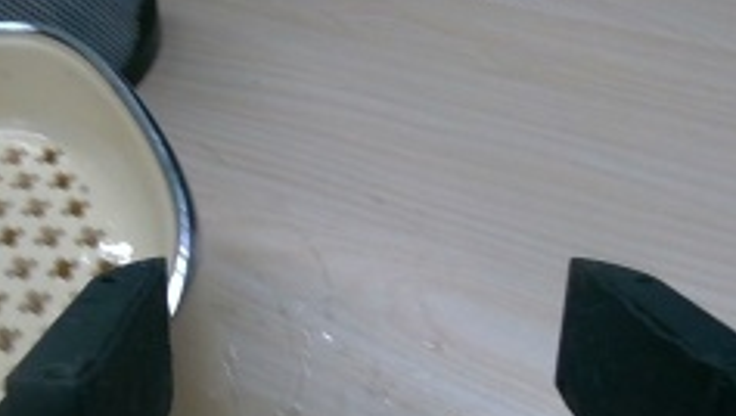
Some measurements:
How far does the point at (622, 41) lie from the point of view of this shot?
About 40.0 cm.

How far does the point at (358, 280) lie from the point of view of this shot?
About 28.8 cm.

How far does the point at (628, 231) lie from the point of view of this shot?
About 30.6 cm.

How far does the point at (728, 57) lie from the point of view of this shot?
About 39.0 cm.

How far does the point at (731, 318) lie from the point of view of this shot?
About 27.5 cm.

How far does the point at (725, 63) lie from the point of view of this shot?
About 38.5 cm.

